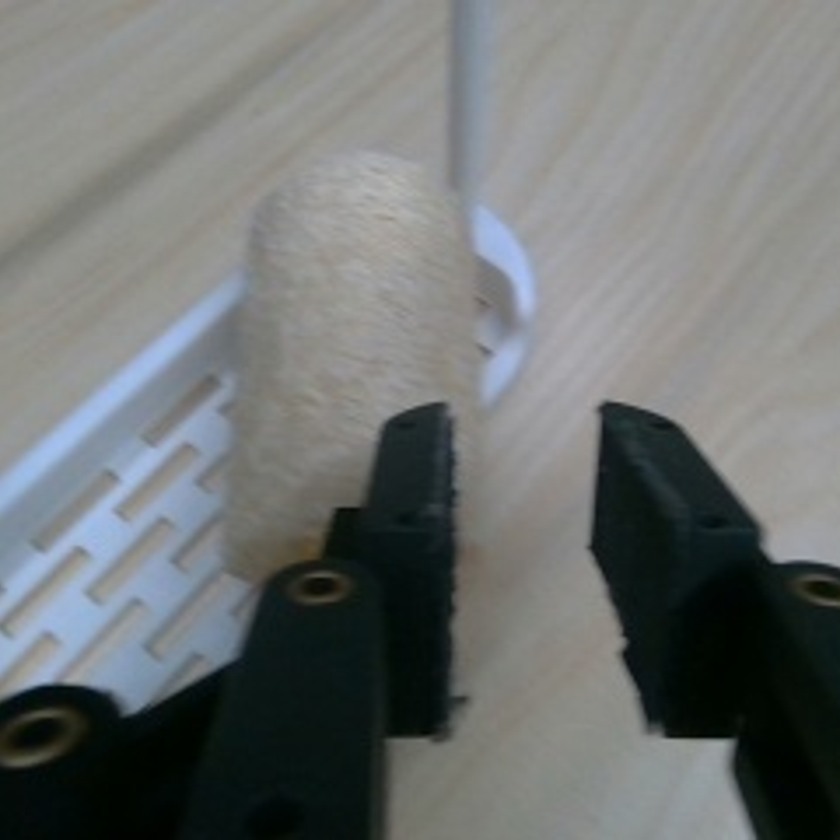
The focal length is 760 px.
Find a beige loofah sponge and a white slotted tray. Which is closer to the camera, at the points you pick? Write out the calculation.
Beige loofah sponge: pixel (358, 348), depth ~ 13.6 cm
White slotted tray: pixel (68, 586), depth ~ 16.0 cm
Compare the depths: 13.6 < 16.0
Closer to the camera: beige loofah sponge
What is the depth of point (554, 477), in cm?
17.8
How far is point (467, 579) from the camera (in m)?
0.166
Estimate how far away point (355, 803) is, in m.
0.049
